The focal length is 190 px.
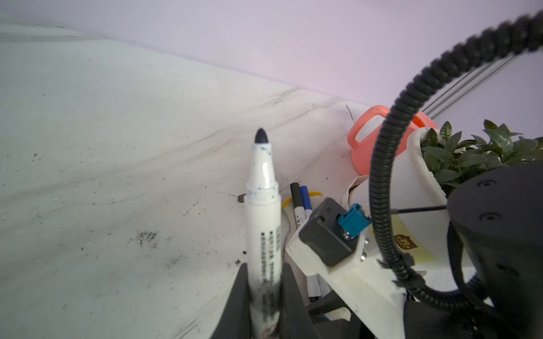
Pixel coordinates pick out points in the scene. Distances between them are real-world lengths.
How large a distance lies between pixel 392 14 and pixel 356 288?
45.5cm

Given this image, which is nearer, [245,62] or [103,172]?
[103,172]

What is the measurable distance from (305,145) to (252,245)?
1.033 ft

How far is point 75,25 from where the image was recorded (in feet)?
0.960

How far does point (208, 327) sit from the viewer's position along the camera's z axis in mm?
180

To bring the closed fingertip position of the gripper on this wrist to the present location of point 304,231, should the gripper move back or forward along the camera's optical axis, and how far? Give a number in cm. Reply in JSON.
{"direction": "forward", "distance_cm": 3.8}

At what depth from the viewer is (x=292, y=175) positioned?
31.3cm

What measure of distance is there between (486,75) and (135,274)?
82.5 centimetres

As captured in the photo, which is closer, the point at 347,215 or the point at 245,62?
the point at 347,215

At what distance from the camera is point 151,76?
0.308 m

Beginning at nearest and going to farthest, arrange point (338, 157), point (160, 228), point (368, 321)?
point (368, 321) < point (160, 228) < point (338, 157)

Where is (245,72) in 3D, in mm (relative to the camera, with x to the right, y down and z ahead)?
(-44, -187, 406)

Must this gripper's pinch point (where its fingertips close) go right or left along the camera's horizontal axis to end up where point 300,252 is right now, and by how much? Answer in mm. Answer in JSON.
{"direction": "right", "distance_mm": 25}

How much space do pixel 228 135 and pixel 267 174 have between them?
256 mm

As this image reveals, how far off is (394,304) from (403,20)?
1.541 ft

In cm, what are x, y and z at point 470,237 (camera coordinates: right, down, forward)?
(9.3, 3.0, 8.7)

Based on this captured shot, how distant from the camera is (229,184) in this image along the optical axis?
26.4cm

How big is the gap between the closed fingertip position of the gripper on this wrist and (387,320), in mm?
100

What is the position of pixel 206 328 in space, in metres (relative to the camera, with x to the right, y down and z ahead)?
(-0.056, 0.142, 0.179)

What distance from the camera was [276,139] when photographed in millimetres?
341

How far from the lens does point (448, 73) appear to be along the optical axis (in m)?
0.061

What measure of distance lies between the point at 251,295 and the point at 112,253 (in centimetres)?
18.5

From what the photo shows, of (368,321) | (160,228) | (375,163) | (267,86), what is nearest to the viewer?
(375,163)

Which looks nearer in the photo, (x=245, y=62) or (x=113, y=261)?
(x=113, y=261)

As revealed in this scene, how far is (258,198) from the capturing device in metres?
0.061

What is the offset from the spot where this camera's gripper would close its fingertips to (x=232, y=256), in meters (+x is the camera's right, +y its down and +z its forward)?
(-0.038, 0.045, 0.125)

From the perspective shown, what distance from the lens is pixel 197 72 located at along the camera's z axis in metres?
0.353
